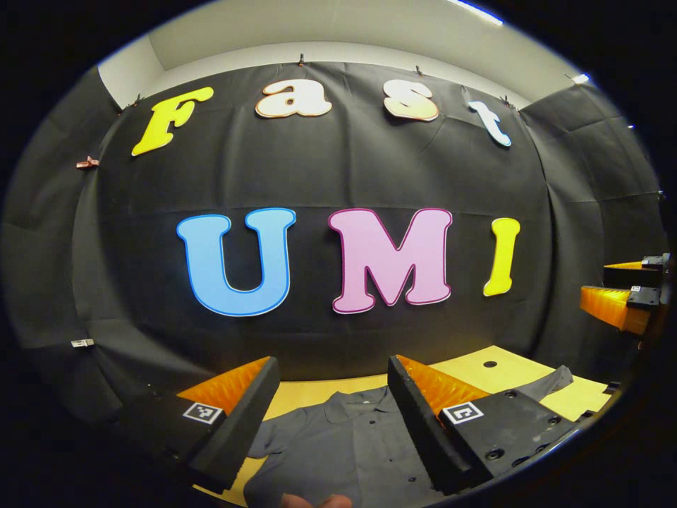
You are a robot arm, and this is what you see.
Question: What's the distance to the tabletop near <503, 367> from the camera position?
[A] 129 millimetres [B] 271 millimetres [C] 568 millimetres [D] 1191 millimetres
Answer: [C] 568 millimetres

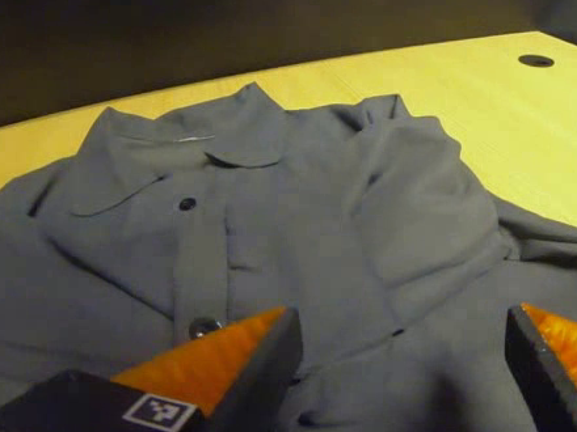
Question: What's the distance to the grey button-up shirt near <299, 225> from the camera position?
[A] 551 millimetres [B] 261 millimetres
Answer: [B] 261 millimetres

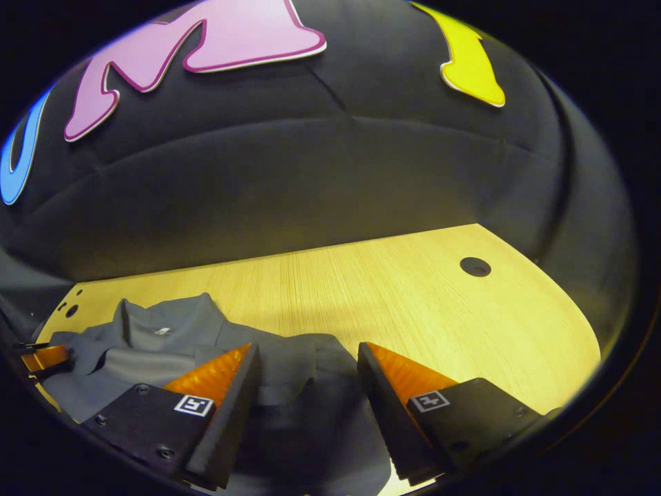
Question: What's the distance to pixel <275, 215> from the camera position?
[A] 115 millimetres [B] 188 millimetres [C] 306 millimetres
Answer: [C] 306 millimetres

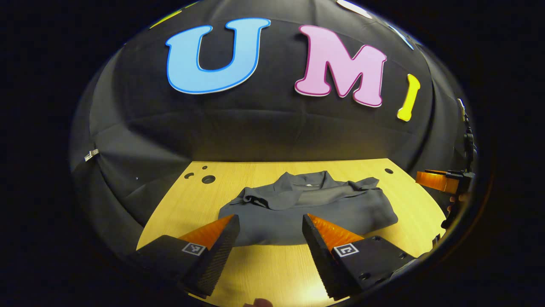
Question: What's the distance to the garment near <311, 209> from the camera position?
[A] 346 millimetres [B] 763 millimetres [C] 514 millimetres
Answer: [A] 346 millimetres

